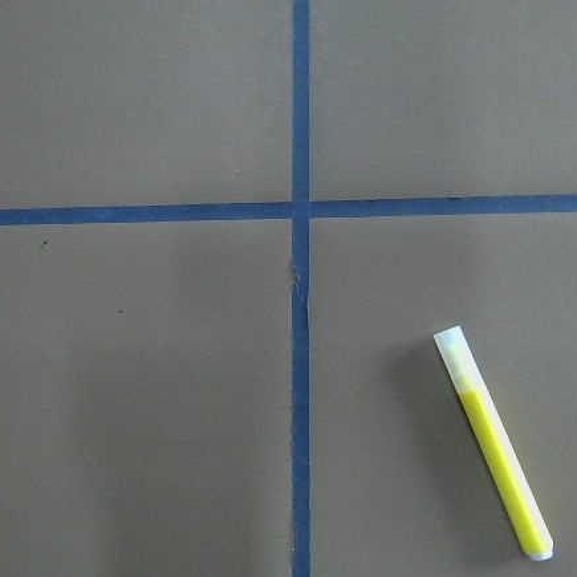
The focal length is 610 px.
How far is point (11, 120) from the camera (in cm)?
38.8
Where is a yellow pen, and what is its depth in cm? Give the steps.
Pixel: (494, 445)
Edges: (445, 331), (543, 560)
Size in pixels = sqrt((543 - 445)^2 + (560 - 331)^2) = 249 px
Real size: about 13.4 cm
Distance from the camera = focal length * real size / size in pixels = 610 * 13.4 / 249 = 32.8 cm
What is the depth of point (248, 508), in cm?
35.7
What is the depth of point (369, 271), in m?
0.359
